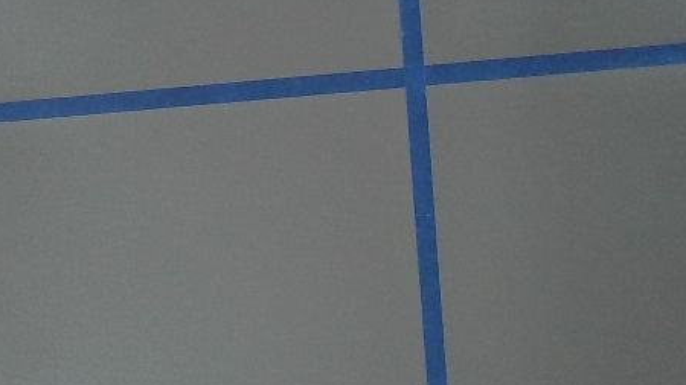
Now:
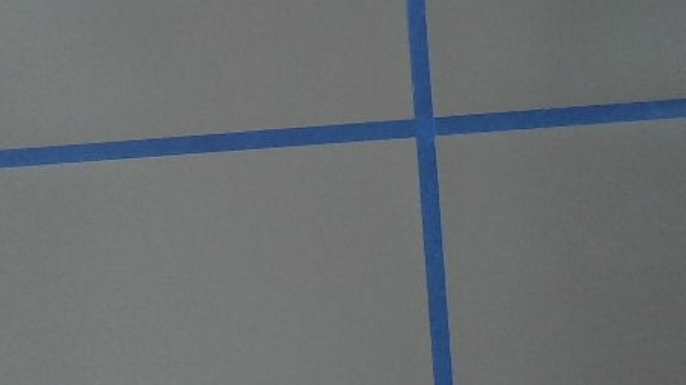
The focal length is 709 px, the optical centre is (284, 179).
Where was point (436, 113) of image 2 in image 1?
[427, 60]
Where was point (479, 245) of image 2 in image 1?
[473, 204]
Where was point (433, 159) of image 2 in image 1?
[424, 111]
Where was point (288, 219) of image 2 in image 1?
[267, 179]
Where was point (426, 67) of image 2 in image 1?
[416, 11]
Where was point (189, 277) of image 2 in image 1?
[162, 242]
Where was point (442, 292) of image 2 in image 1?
[434, 255]
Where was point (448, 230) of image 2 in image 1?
[441, 188]
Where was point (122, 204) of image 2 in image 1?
[87, 164]
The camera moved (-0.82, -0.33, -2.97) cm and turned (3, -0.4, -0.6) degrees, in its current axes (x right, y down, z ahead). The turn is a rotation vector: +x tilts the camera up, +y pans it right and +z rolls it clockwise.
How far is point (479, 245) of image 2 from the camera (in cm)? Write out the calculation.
In image 1: (473, 204)
Lens distortion: small
Without the rotation = (473, 204) rotated by (-3, 0.4, 0.6) degrees = (478, 243)
Parallax in y = 243 - 245 = -2 px, too small to triangulate
Estimated depth ~ 37.3 cm
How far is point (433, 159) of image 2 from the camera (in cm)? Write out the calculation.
In image 1: (424, 111)
Lens distortion: small
Without the rotation = (424, 111) rotated by (-3, 0.4, 0.6) degrees = (429, 150)
Parallax in y = 150 - 159 = -9 px, too small to triangulate
Estimated depth ~ 37.5 cm
